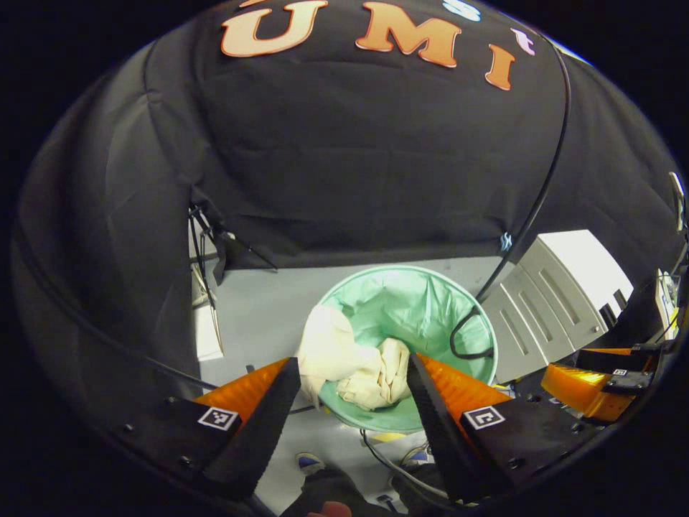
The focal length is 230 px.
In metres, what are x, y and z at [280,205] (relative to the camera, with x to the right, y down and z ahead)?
(-0.238, -0.226, 0.814)

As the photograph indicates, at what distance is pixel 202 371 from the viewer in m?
0.699

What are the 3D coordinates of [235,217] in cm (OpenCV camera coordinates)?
(-43.3, -18.2, 82.3)

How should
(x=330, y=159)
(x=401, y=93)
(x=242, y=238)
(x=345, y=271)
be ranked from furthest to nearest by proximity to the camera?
(x=345, y=271) → (x=242, y=238) → (x=330, y=159) → (x=401, y=93)

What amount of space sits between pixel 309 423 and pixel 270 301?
60.4 cm

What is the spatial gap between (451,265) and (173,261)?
1.214 meters

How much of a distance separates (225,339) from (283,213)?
2.101 ft

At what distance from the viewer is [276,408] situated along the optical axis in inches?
3.70

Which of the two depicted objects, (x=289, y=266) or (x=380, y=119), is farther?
(x=289, y=266)

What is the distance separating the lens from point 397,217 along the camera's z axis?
0.883 m

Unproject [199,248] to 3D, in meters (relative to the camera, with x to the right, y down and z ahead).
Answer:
(-0.606, -0.047, 0.824)

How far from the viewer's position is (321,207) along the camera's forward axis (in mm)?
834

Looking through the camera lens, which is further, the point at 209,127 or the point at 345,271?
the point at 345,271

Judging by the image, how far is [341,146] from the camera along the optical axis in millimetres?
651

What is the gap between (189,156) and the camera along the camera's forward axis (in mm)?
572

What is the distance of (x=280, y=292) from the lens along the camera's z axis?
39.78 inches

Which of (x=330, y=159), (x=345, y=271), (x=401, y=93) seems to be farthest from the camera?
(x=345, y=271)

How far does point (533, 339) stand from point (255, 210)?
3.532ft

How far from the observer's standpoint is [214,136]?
1.856 feet

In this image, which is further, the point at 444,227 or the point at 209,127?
the point at 444,227

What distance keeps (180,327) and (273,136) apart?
82.7 cm

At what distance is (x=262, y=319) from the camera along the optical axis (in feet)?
2.979

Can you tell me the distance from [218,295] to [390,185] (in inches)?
36.71
